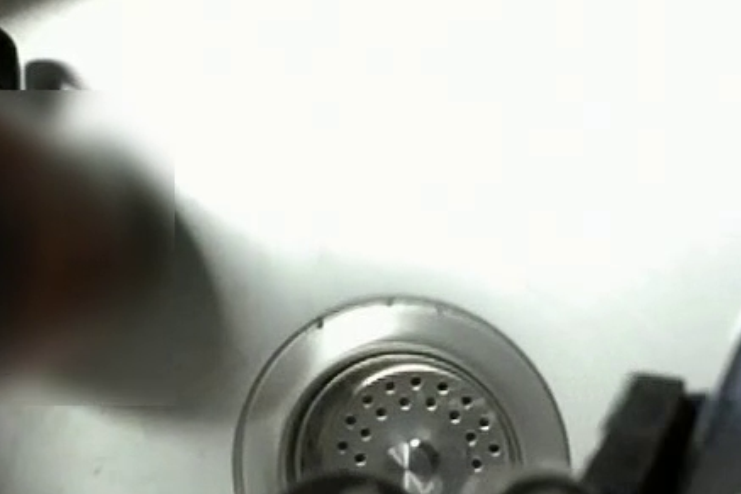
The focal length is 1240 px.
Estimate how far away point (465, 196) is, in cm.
42.8
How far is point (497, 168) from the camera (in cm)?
42.5
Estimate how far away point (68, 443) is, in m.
0.465
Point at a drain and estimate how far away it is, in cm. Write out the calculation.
Position in the image: (401, 398)
Opposite edges: (244, 410), (553, 401)
Apparent span = sqrt((553 - 244)^2 + (410 - 401)^2) = 309 px
True span ≈ 11.2 cm
Distance = focal length * true span / apparent span = 1240 * 11.2 / 309 = 44.9 cm
